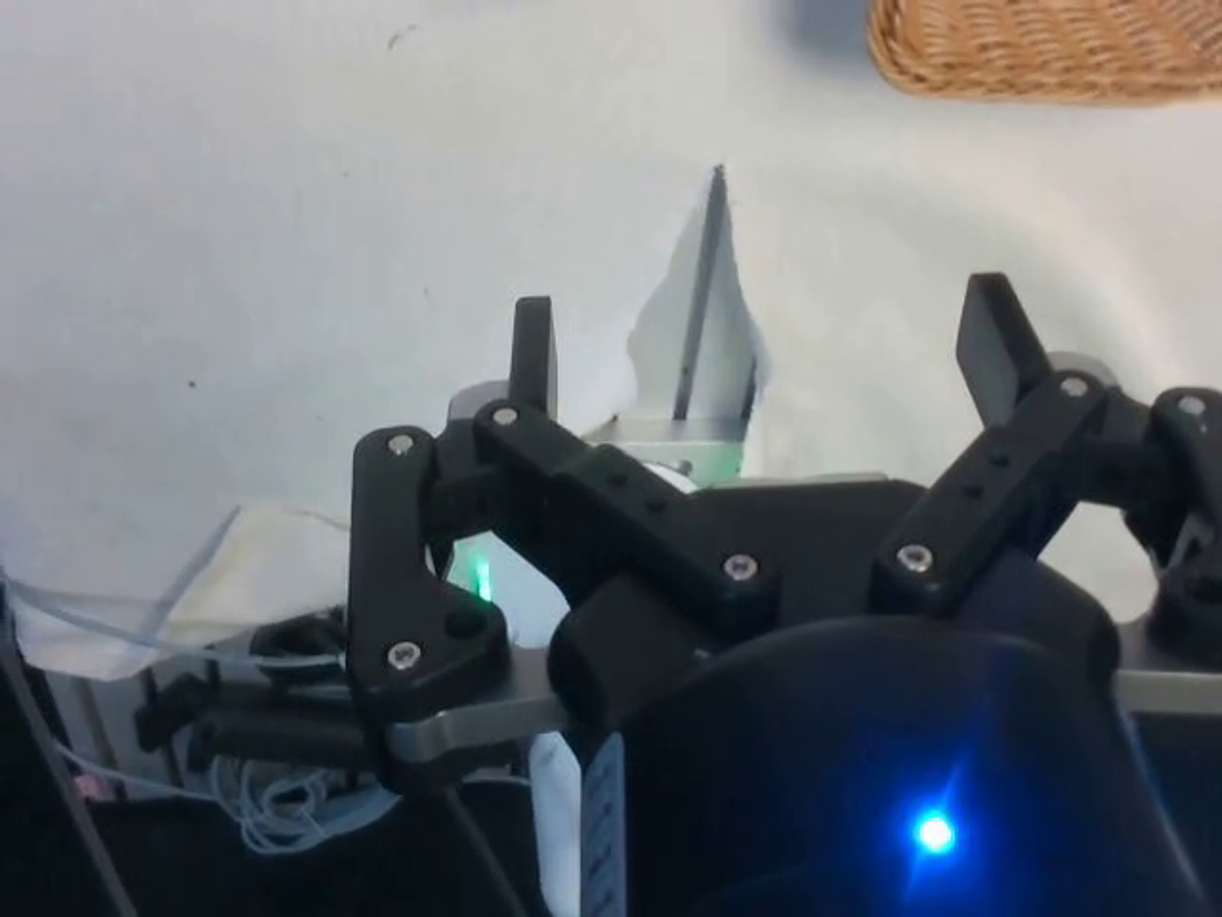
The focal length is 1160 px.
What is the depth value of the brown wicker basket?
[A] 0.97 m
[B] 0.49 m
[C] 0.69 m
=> B
